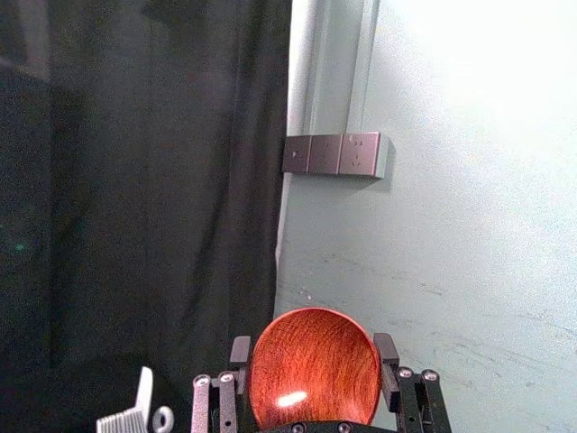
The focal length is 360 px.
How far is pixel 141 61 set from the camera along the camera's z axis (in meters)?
0.713

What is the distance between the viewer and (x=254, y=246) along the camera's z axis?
0.899 metres

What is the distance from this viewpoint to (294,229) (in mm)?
898

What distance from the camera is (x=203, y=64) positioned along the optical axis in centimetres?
78.0

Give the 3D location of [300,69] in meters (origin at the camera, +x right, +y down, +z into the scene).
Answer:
(0.031, -0.362, 0.869)

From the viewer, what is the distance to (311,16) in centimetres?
85.1

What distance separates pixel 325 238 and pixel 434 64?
1.369ft

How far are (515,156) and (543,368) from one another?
0.326 metres

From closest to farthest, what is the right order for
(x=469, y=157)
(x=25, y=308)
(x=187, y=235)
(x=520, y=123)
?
(x=520, y=123)
(x=469, y=157)
(x=25, y=308)
(x=187, y=235)

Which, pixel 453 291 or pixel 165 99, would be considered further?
pixel 165 99

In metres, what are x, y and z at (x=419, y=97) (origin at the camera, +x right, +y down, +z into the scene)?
(0.250, -0.228, 0.672)

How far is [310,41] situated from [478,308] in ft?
2.265

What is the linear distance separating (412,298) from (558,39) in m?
0.475

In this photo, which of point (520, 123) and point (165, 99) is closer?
point (520, 123)

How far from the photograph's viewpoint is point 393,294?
2.304 ft

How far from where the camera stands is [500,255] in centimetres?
57.2

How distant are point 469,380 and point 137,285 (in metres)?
0.684

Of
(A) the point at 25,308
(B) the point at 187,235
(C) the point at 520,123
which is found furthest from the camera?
(B) the point at 187,235

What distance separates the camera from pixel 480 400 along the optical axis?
1.923 feet

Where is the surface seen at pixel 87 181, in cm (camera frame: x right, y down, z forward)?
(-39.5, -7.0, 69.2)

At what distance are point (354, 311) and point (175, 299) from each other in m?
0.419

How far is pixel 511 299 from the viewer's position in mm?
561

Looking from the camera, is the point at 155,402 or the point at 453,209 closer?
the point at 453,209
